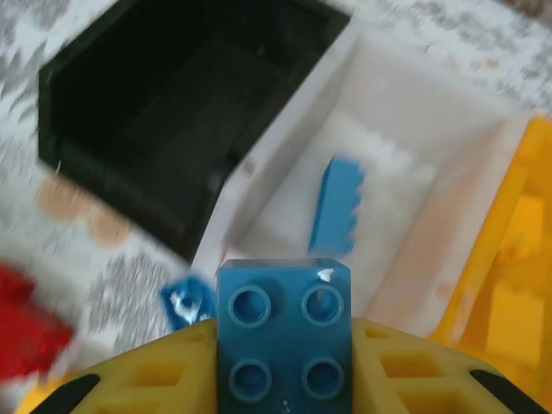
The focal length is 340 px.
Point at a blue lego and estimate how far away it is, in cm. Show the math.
Location: (285, 345)
Edges: (217, 336), (350, 336)
Size in the image = 350 − 217 = 133 px
Actual size ≈ 3.0 cm
Distance from the camera = focal length × actual size / size in the image = 340 × 3.0 / 133 = 7.7 cm
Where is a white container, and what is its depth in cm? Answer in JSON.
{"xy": [437, 164], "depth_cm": 25.8}
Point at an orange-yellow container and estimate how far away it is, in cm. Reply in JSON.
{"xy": [506, 329], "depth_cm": 20.2}
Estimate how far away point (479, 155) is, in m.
0.20
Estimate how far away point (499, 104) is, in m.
0.20
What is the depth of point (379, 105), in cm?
24.4
